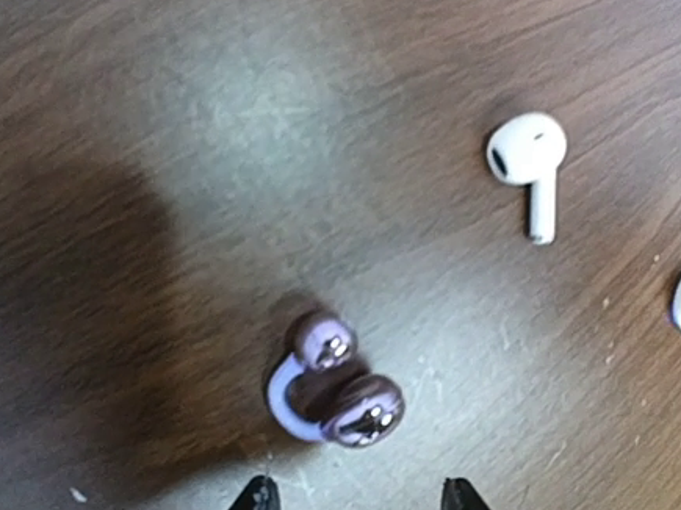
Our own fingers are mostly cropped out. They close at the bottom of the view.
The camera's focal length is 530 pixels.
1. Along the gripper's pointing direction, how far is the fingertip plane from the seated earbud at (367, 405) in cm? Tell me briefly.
Approximately 2.0 centimeters.
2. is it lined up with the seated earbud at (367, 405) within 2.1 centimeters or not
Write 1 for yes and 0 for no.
1
